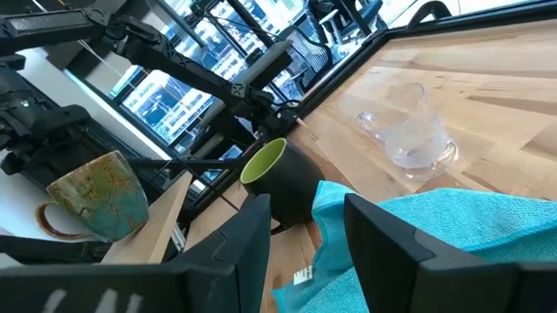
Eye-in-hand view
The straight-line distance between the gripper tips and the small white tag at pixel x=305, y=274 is 0.241 m.
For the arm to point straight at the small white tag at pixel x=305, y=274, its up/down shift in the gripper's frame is 0.181 m down.
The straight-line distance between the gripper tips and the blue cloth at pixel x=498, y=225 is 0.169 m.
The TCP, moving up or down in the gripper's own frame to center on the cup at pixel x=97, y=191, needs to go 0.122 m down.
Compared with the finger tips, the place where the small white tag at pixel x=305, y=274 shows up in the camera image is lower.
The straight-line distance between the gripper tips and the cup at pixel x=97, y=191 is 0.380 m.
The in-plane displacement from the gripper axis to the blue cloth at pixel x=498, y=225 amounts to 0.141 m to the right and 0.059 m down.
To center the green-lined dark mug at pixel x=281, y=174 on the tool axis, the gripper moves 0.015 m to the left and 0.091 m down.
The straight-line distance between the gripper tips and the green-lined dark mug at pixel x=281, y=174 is 0.252 m.
